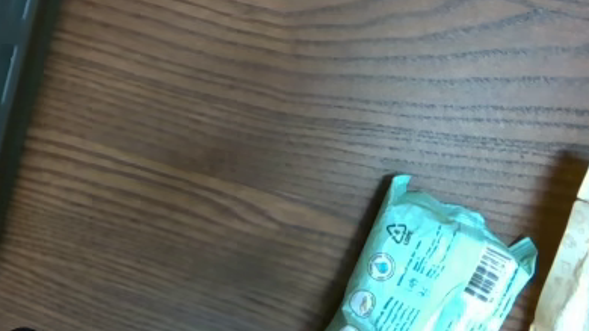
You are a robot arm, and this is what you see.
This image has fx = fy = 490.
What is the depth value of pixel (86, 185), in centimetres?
25.6

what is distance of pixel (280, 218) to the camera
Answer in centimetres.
25.1

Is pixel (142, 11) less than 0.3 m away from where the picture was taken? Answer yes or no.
yes

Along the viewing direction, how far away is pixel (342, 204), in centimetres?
24.9

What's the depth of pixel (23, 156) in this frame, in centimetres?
25.7

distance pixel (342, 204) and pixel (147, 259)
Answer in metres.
0.106

